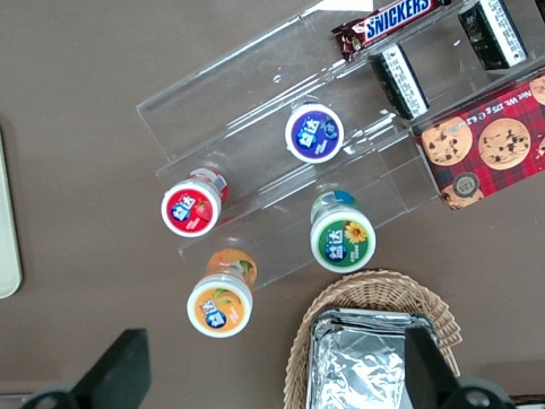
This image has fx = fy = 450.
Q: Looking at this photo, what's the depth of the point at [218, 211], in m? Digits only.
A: 0.428
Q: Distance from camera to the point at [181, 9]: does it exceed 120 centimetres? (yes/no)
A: no
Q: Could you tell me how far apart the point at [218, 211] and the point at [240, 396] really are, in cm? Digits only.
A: 36.8
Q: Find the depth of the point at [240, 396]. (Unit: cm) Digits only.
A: 67.7
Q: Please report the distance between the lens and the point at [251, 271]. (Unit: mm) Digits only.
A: 476
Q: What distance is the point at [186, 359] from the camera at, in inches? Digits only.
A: 26.3
